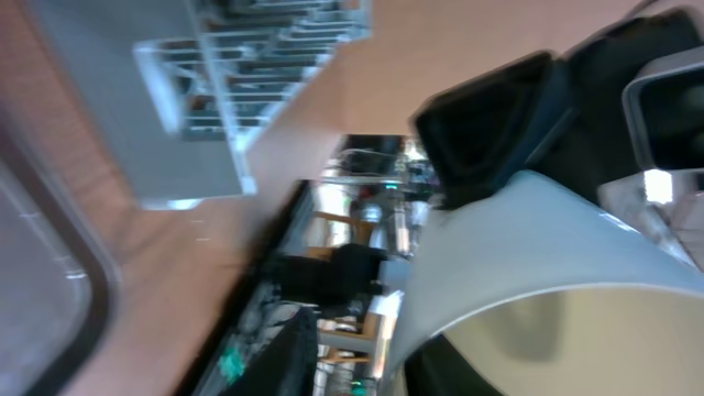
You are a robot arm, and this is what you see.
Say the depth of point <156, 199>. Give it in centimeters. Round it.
28
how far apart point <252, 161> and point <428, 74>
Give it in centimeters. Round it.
55
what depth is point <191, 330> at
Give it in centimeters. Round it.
36
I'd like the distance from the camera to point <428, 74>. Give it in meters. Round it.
0.85
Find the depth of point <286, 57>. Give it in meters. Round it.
0.43
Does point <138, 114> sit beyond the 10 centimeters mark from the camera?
yes
